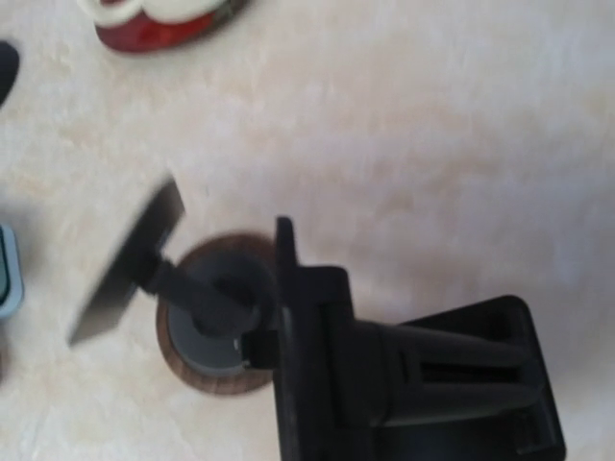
How far does the camera sit from the surface at 566,84? Use millimetres. 263 millimetres
How far is the surface at 447,218 to the surface at 150,33? Use millimetres. 265 millimetres
Please give distance of the surface at 68,230 from the surface at 566,84. Use millimetres. 346 millimetres
i need the depth for the surface at 424,181
Use millimetres. 271 millimetres
Need depth of the surface at 94,388 from the camera. Use millimetres. 289 millimetres
What depth would a depth sensor at the camera report for the surface at 423,163? Use millimetres. 274 millimetres
For this image, determine the depth of the surface at 447,218. Use millimetres. 260 millimetres
How far back from the lens is the surface at 150,33? Use millimetres. 358 millimetres
